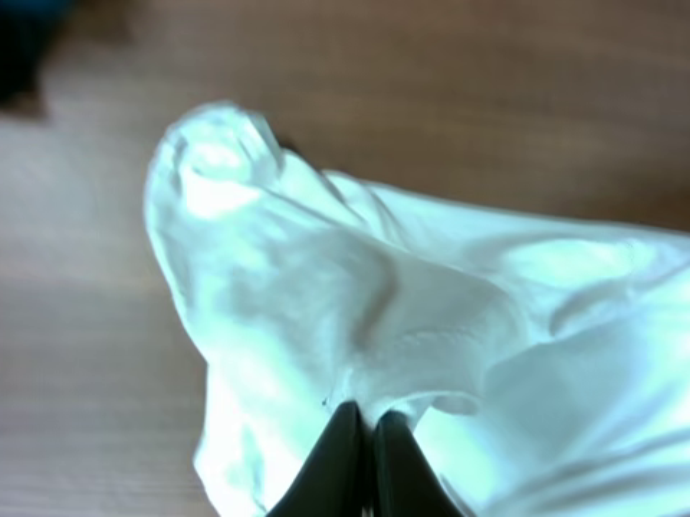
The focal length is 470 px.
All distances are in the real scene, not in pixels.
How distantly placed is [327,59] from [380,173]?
0.278 feet

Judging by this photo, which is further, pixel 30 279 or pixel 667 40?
pixel 667 40

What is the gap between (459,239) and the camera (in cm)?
32.5

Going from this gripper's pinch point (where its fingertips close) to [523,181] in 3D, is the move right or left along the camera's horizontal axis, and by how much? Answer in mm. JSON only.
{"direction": "right", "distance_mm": 126}

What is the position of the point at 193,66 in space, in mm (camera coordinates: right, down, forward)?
(-99, -125, 309)

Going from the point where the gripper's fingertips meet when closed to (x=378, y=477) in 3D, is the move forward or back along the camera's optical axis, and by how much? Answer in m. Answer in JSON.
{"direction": "back", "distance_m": 0.028}

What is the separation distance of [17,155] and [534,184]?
0.34m

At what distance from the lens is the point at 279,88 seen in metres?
0.32

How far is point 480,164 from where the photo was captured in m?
0.33

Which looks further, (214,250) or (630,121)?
(630,121)

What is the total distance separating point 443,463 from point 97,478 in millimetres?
229

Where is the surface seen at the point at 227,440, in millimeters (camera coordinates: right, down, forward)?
(-75, 118, 305)

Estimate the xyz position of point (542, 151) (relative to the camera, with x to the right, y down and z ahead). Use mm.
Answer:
(145, -79, 334)

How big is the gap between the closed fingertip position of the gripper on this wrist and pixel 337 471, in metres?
0.03

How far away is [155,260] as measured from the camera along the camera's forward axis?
307 mm

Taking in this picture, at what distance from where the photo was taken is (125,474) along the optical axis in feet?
1.00

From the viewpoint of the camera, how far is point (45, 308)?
30.1cm

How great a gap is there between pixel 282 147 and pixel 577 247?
0.714 feet

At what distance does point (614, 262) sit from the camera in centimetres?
32.6

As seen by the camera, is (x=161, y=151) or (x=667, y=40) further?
(x=667, y=40)

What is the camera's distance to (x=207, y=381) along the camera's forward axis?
310mm

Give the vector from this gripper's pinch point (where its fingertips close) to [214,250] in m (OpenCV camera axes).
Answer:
(-0.088, -0.039, 0.209)

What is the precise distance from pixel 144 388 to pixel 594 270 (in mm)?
319

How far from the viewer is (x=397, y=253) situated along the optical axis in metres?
0.32

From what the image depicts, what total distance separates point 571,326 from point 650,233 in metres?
0.10
